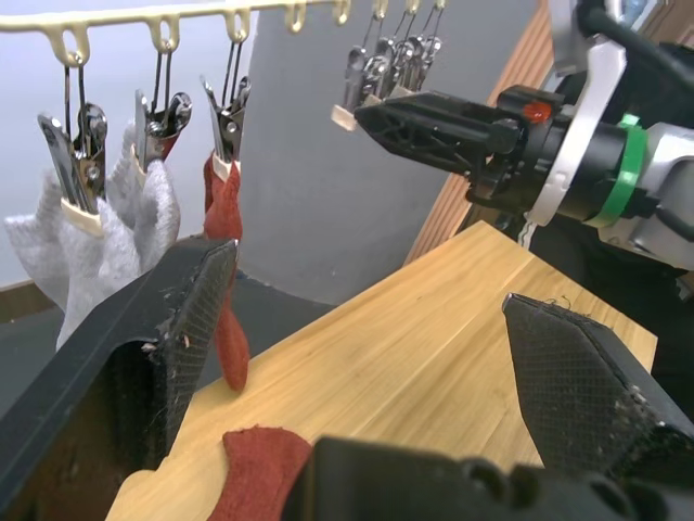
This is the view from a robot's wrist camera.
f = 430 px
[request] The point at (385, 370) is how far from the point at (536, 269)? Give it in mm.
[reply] 264 millimeters
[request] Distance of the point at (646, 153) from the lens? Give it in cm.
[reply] 18.9 centimeters
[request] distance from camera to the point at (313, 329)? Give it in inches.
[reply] 15.2 inches
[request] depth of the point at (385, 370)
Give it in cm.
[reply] 35.7 centimeters
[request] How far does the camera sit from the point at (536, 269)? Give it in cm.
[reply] 51.5 centimeters
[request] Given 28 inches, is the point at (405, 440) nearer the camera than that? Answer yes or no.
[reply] Yes
